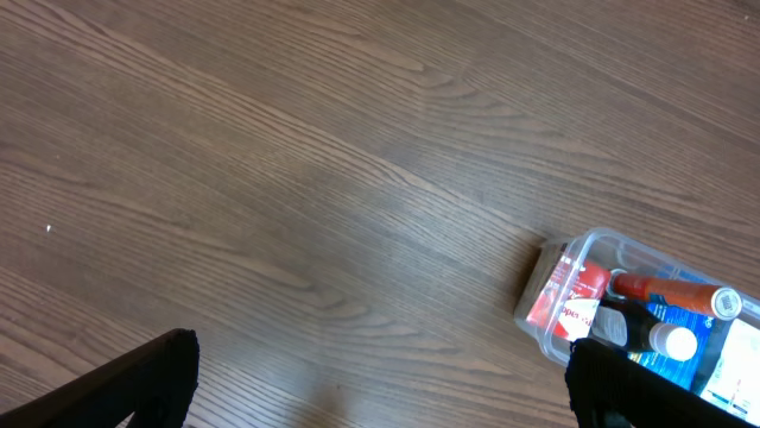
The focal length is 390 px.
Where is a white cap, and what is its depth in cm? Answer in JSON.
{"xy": [671, 338], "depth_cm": 34.0}
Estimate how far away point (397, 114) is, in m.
0.447
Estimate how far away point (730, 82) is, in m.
0.476
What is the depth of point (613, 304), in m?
0.411
